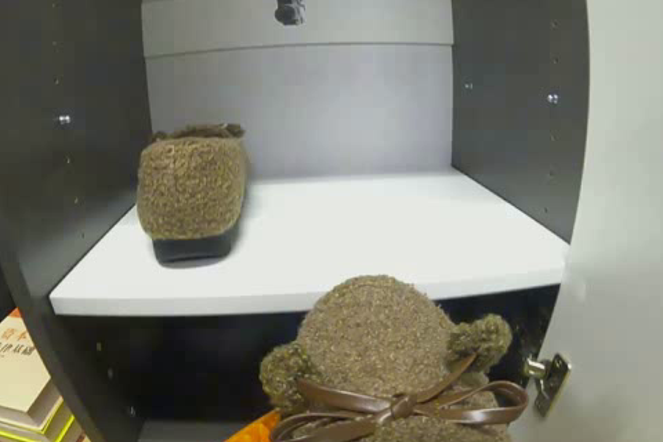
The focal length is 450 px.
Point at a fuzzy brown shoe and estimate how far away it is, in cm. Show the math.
Position in the image: (195, 160)
Endpoints: (137, 193), (245, 193)
Span in pixels = 245 - 137 = 108 px
Physical span ≈ 7.0 cm
Depth = focal length × physical span / span in pixels = 450 × 7.0 / 108 = 29.2 cm
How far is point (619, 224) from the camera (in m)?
0.202
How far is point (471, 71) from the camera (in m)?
0.415
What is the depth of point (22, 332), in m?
0.492
